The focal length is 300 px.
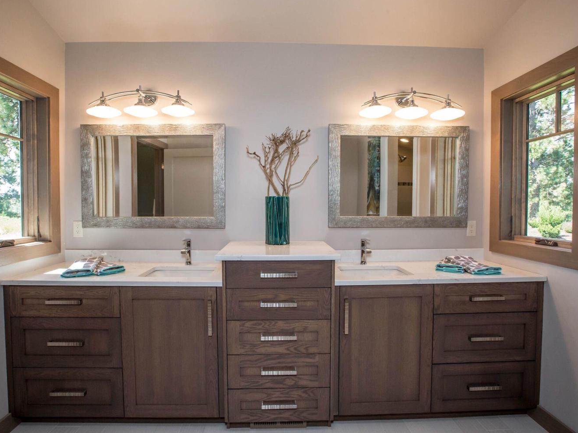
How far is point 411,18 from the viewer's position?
2044 mm

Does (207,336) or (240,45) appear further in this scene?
(240,45)

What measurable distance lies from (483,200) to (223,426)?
7.63 feet

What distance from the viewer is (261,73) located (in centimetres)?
216

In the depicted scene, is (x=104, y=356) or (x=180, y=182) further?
(x=180, y=182)

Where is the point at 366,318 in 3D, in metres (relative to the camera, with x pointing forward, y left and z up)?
(1.73, -0.44, -0.58)

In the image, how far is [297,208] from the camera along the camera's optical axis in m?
2.21

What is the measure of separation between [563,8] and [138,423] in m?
3.33

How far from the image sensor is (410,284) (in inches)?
69.0

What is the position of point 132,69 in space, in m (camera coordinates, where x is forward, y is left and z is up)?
(2.11, 1.13, 1.05)

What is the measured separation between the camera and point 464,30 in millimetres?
2139

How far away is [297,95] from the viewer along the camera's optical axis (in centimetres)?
218

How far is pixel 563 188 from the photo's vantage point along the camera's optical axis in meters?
1.81

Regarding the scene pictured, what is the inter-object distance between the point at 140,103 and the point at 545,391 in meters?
3.08

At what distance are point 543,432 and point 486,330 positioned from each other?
60cm

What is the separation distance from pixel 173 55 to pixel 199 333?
1.90 meters

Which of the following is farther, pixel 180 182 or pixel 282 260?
pixel 180 182

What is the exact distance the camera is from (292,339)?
165 cm

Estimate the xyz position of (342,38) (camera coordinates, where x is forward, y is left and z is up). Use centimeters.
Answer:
(213, -37, 126)

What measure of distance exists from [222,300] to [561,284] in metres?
1.89

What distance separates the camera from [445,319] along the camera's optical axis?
1782 millimetres
